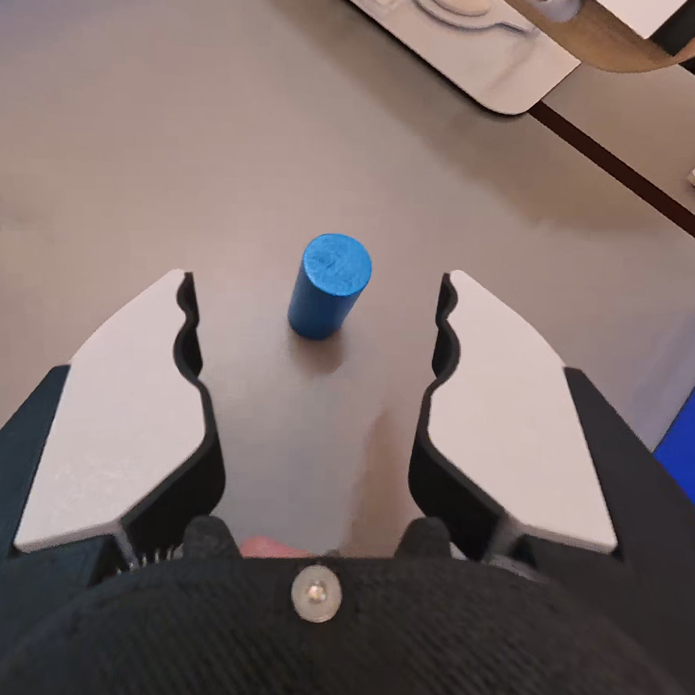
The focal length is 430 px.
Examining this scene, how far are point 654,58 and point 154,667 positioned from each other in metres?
0.286

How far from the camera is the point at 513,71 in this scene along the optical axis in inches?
12.56

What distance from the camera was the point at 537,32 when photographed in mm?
340

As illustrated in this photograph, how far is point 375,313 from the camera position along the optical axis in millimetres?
239

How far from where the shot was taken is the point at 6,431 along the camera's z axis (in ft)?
0.238

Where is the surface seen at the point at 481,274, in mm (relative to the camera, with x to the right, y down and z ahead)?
(81, -49, 263)

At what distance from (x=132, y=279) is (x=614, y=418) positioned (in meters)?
0.210

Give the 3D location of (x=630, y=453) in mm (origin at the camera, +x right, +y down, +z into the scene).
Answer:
(46, 16, 77)

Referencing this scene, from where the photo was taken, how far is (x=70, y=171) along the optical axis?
21.8 centimetres

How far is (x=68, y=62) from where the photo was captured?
23.5 cm

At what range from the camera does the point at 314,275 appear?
0.170m

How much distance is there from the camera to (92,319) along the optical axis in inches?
7.92

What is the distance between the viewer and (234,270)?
0.741ft

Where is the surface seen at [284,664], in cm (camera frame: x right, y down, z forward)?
(-0.7, 3.2, 4.9)

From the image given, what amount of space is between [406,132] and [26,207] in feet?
0.776
